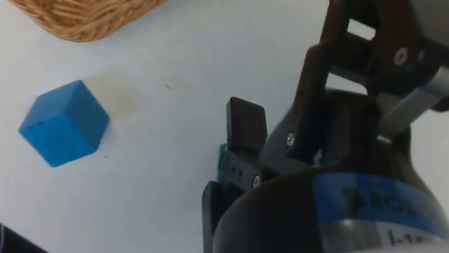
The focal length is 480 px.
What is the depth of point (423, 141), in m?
0.457
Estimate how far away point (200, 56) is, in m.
0.417
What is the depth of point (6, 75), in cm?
44.3
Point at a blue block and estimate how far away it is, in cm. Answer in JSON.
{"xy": [63, 125], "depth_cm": 40.7}
